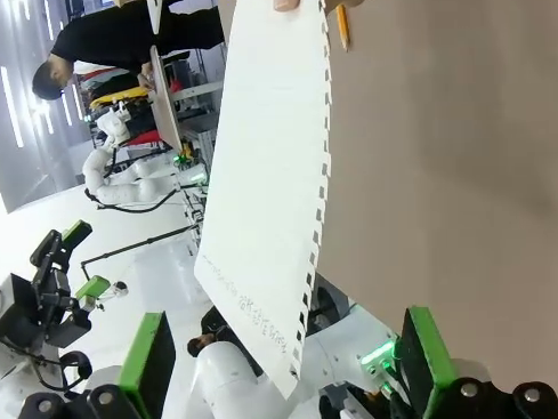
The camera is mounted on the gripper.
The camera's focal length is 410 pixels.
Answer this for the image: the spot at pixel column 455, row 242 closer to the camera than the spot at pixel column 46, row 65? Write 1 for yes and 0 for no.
1
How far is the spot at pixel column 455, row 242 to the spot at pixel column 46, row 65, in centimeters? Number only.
214.4
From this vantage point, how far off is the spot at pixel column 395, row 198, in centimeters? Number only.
40.7
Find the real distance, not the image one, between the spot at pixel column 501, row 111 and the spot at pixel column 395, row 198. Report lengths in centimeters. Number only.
17.2
